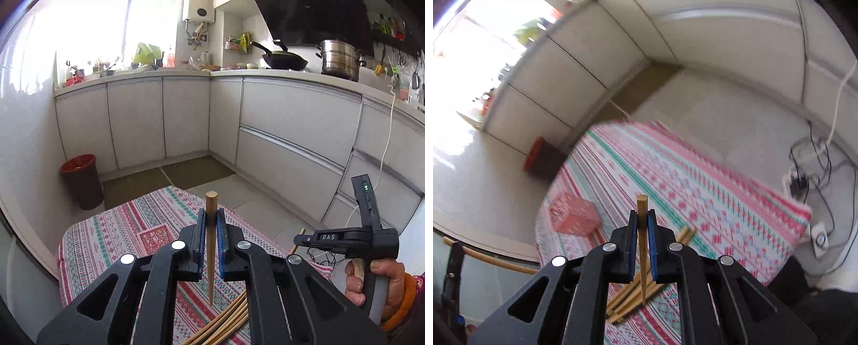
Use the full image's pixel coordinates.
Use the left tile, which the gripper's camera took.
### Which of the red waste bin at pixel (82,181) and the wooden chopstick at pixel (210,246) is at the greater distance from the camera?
the red waste bin

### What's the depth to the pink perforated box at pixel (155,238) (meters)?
approximately 0.339 meters

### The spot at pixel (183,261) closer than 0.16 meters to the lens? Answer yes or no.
yes

